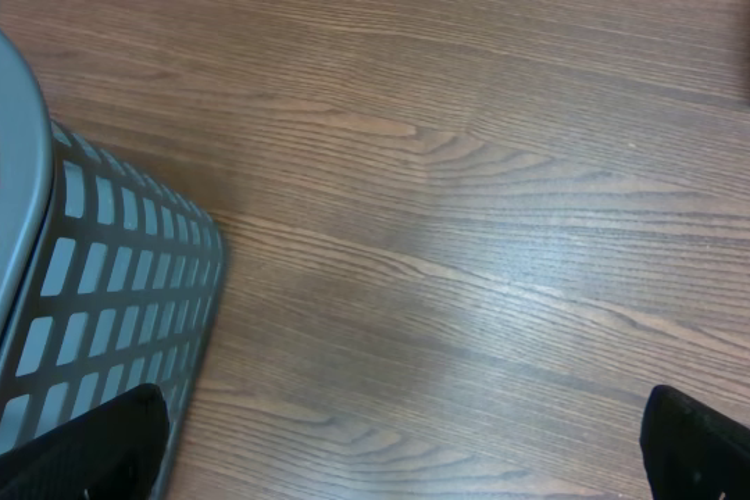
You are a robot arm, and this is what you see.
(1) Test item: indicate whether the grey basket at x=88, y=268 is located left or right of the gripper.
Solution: left
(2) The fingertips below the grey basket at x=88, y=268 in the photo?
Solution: yes
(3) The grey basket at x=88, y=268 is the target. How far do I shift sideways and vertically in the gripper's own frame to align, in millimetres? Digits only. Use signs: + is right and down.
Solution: [-152, 32]
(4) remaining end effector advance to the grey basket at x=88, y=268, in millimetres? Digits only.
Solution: 122
